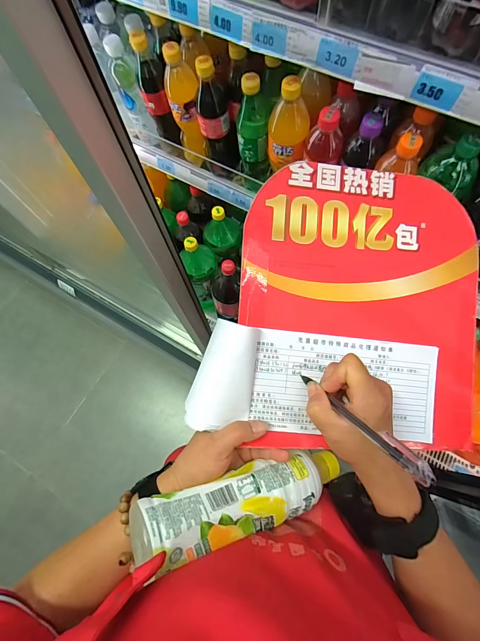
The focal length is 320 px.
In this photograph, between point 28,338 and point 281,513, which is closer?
point 281,513

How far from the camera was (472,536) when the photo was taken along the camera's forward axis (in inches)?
31.13

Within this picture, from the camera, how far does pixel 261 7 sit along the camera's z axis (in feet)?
1.385

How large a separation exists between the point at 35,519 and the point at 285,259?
1.465 meters

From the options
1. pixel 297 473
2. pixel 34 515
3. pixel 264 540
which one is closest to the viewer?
pixel 264 540

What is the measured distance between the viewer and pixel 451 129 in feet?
1.835

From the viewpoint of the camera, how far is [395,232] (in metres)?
0.344

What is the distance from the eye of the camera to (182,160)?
30.51 inches

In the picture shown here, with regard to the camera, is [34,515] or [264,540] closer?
[264,540]

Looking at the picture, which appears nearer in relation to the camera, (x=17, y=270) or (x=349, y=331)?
(x=349, y=331)

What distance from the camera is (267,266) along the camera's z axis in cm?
32.4

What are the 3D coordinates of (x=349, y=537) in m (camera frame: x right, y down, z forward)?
(0.108, 0.213, 0.314)

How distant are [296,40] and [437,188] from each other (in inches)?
10.80

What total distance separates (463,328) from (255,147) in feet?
1.558

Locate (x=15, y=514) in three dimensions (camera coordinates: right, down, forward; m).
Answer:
(-0.845, 0.726, 1.198)

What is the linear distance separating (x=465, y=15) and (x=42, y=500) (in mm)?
1681

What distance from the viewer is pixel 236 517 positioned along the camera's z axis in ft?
0.888

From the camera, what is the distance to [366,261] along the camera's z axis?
340mm

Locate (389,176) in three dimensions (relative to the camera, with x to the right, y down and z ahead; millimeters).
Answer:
(161, -155, 344)

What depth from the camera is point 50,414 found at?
1307 mm

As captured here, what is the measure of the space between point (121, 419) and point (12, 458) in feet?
1.375

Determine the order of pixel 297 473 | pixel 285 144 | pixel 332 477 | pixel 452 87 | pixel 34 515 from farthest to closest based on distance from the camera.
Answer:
pixel 34 515 > pixel 285 144 > pixel 452 87 > pixel 332 477 > pixel 297 473

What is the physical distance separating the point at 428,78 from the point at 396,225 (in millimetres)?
196
